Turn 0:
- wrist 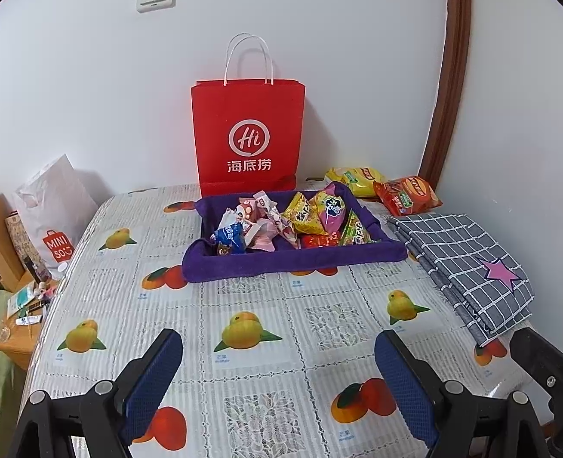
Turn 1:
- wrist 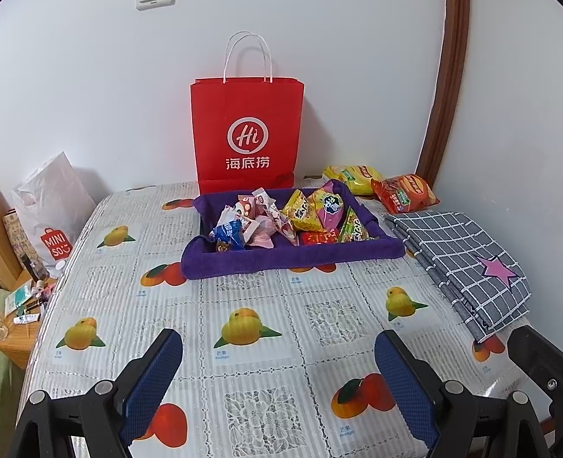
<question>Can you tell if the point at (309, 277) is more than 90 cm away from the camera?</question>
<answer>no</answer>
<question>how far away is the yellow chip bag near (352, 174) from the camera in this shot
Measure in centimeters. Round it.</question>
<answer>66 cm</answer>
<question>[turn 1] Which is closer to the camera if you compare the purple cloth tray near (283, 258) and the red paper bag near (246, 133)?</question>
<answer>the purple cloth tray</answer>
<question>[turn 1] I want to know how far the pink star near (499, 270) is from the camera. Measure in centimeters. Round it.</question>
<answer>41 cm</answer>
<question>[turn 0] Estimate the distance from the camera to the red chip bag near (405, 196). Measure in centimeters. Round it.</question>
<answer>60 cm</answer>
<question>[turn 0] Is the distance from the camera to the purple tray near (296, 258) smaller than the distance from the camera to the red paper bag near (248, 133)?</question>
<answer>yes</answer>
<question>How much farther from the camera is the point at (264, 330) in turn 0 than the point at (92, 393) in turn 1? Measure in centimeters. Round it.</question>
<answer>27 cm</answer>
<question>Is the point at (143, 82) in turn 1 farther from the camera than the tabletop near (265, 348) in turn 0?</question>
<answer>yes</answer>
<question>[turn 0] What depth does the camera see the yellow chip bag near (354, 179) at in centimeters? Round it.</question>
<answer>65 cm</answer>
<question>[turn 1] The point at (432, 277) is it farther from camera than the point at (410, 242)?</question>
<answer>no</answer>
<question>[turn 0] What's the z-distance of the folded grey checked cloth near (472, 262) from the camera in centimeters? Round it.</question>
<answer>43 cm</answer>
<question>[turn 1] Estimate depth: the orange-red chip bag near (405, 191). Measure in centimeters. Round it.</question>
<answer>61 cm</answer>
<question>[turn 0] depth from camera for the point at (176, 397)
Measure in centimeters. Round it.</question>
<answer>24 cm</answer>
